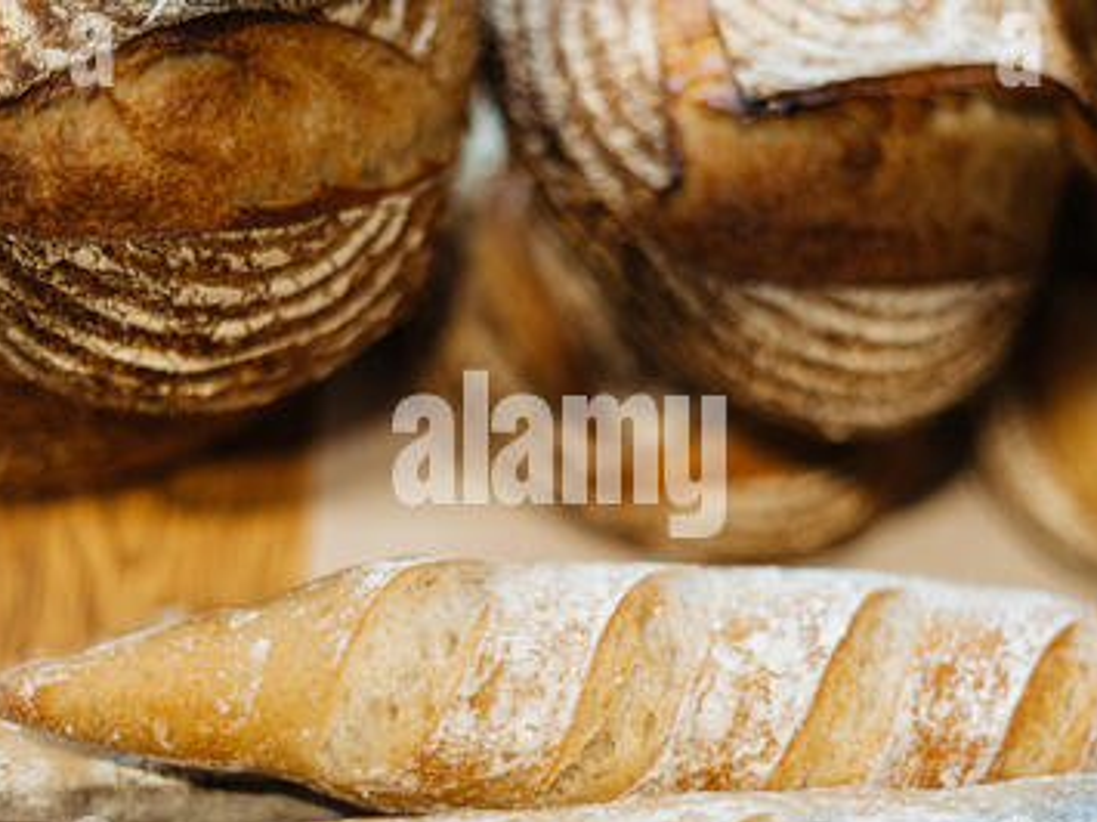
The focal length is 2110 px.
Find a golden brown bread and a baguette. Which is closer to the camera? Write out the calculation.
Golden brown bread: pixel (594, 360), depth ≈ 71.5 cm
Baguette: pixel (650, 690), depth ≈ 59.7 cm
Compare the depths: 59.7 < 71.5
Answer: baguette
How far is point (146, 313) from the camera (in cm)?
58.3
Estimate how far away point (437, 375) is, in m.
0.710
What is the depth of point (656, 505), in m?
0.718
